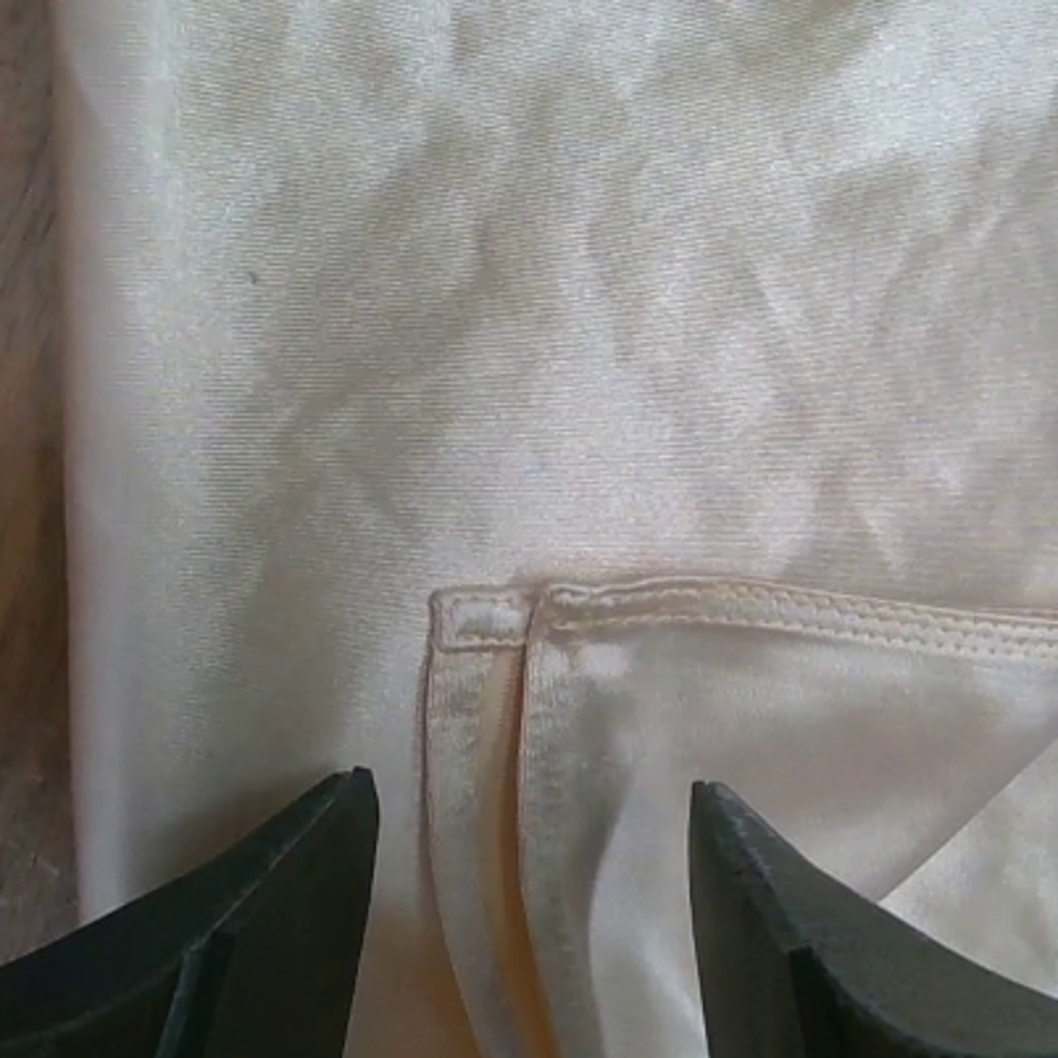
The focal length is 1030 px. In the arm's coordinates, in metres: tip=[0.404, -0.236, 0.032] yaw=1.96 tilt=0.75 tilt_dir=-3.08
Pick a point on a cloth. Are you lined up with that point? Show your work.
Cloth: pixel (611, 398)
Where the gripper would land if lowered vertically: (504, 774)
Offset right in the image ≈ 0.017 m
Offset up in the image ≈ 0.059 m
Image right, in the arm's axes = (cos(yaw), sin(yaw)) = (cos(1.96), sin(1.96)) = (-0.379, 0.925)
Image up, in the arm's axes = (-sin(yaw), cos(yaw)) = (-0.925, -0.379)
Move = offset right × image right + offset up × image up = 0.017 × (-0.379, 0.925) + 0.059 × (-0.925, -0.379) = (-0.061, -0.007) m
Goal = tip + move = (0.404, -0.236) + (-0.061, -0.007) = (0.343, -0.243) m
Distance to move = √((-0.061)² + (-0.007)²) = 0.061 m
Lined up (within 0.02 m)? 0.061 ≥ 0.02, so no
